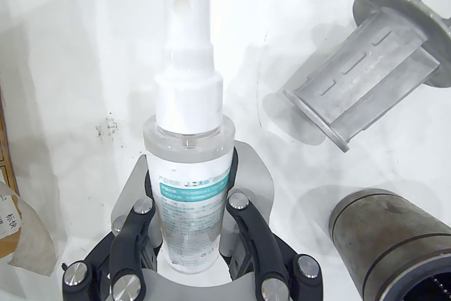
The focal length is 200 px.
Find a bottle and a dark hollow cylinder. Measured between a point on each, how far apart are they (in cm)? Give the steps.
Bottle: pixel (188, 137), depth ≈ 7.2 cm
Dark hollow cylinder: pixel (407, 277), depth ≈ 6.6 cm
Gap across the image ≈ 9.4 cm
Depth gap = 7.2 − 6.6 = 0.6 cm
Straight-line distance = √(gap across the image² + depth gap²) = √(9.4² + 0.6²) = 9.4 cm
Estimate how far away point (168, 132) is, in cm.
7.3
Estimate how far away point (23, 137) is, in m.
0.209
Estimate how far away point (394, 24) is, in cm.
7.4
